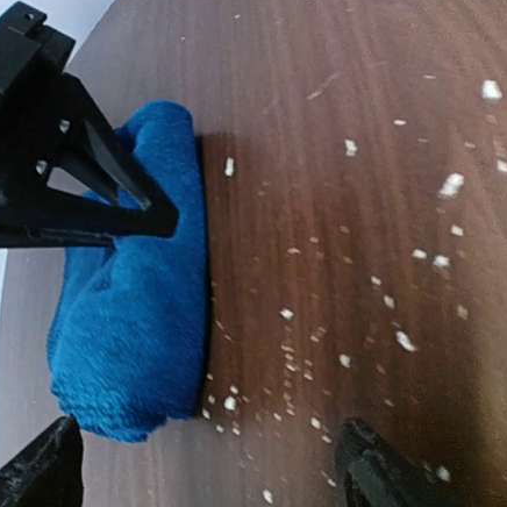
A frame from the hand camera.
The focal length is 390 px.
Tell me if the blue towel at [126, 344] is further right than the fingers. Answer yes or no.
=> No.
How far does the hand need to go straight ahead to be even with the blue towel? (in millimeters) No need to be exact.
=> 45
